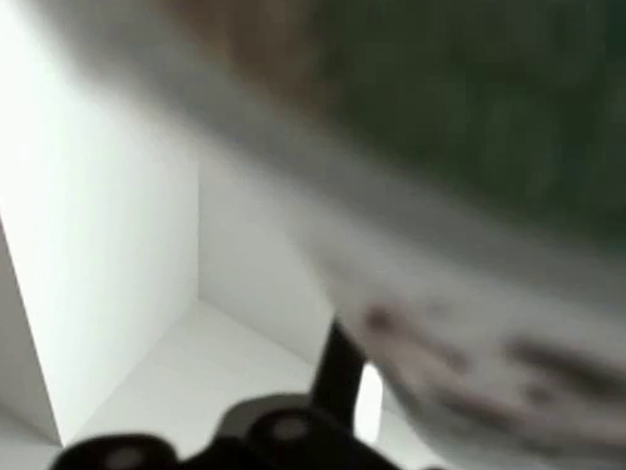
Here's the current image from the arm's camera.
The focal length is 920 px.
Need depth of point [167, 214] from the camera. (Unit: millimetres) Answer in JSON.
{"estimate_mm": 1783}
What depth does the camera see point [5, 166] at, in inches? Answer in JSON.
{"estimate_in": 52.4}
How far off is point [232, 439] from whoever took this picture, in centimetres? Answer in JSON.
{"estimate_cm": 11.7}
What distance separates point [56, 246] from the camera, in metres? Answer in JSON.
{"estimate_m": 1.533}
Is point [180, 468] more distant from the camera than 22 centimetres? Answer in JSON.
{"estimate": false}
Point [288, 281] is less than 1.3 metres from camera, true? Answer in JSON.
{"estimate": false}
